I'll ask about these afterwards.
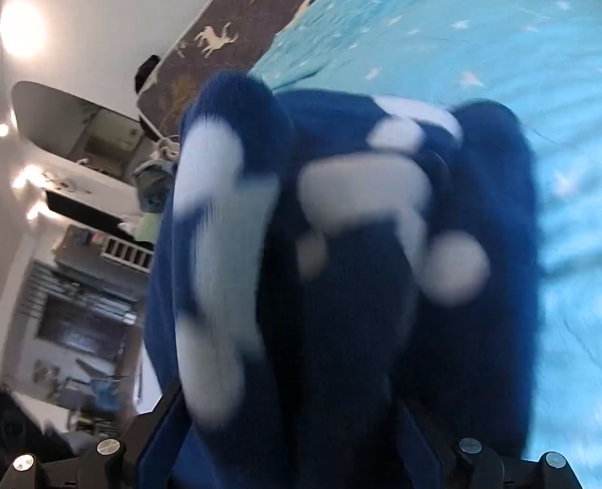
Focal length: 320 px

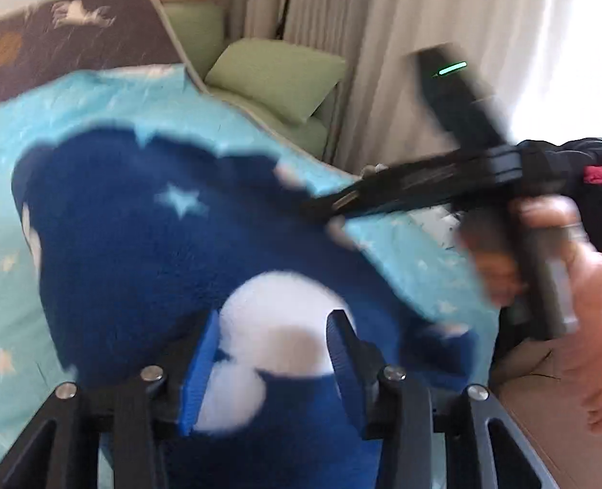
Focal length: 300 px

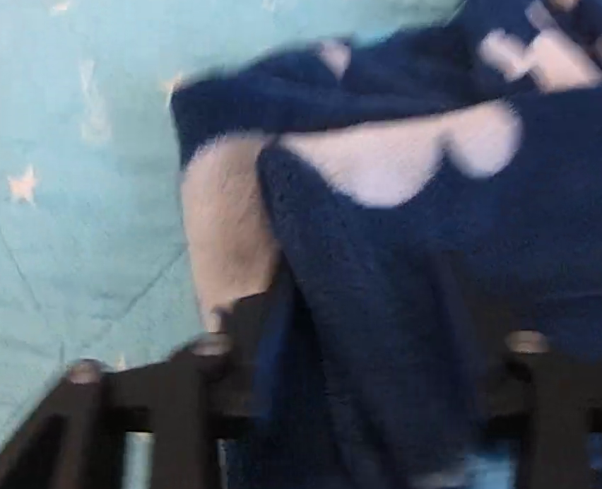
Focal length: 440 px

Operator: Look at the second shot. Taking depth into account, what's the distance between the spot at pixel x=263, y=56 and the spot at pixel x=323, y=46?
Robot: Around 24 centimeters.
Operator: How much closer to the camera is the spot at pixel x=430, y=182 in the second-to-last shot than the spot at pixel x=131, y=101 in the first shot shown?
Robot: 155 centimeters.
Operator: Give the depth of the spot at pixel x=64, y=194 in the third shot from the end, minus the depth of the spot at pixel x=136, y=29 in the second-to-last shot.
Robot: 222 centimeters.
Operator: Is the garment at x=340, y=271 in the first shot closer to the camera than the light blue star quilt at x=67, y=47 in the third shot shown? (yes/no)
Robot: Yes.
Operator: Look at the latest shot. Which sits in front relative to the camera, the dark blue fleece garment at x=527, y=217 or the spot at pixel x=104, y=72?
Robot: The dark blue fleece garment at x=527, y=217.
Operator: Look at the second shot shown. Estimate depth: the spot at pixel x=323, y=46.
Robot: Around 95 centimeters.
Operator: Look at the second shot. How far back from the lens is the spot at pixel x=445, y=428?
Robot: Around 7 centimeters.
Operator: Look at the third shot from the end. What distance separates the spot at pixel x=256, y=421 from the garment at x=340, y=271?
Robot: Around 6 centimeters.
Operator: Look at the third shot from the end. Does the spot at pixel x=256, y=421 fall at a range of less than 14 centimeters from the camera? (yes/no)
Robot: Yes.
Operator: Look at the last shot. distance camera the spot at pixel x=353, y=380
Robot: Around 10 centimeters.
